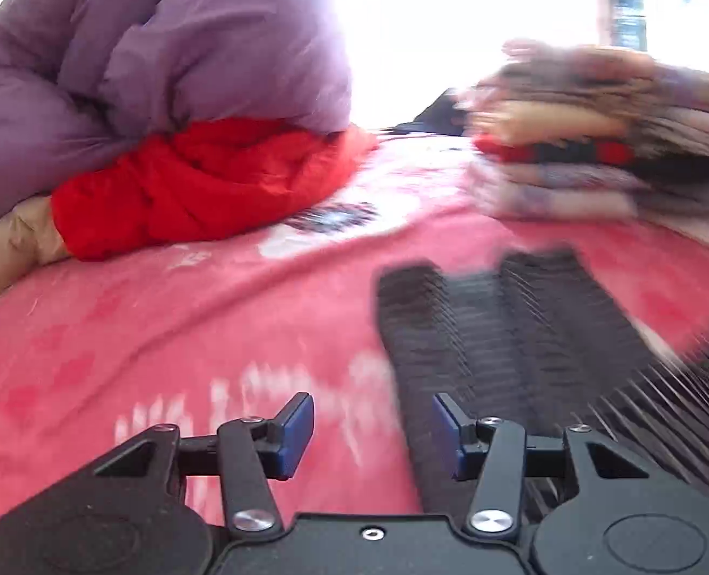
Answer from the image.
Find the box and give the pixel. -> not found
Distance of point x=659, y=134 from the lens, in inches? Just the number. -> 14.3
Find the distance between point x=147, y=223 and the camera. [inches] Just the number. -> 18.0
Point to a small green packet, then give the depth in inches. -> not in the image
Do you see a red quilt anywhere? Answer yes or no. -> yes
